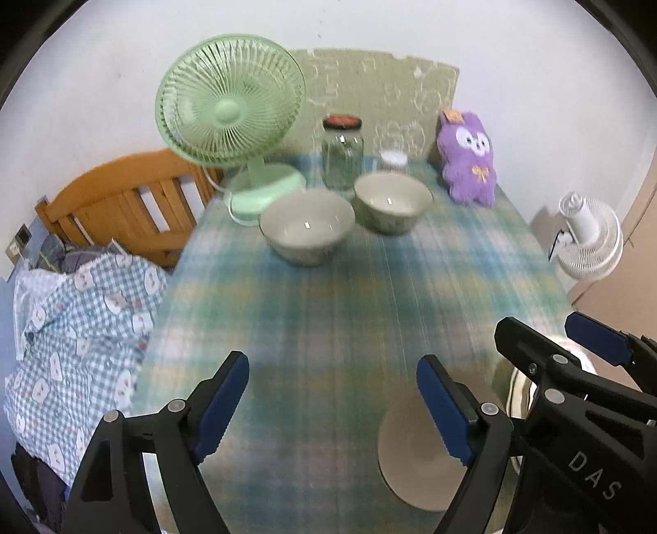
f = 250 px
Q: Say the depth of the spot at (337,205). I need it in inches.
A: The depth is 13.8 in.
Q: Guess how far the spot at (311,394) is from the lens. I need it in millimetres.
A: Roughly 259 mm.
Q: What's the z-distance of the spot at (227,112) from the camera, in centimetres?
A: Depth: 24.7 cm.
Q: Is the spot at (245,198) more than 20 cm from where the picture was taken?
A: yes
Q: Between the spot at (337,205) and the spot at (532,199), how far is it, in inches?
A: 28.5 in or so.
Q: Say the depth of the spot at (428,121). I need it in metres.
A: Its depth is about 0.466 m.
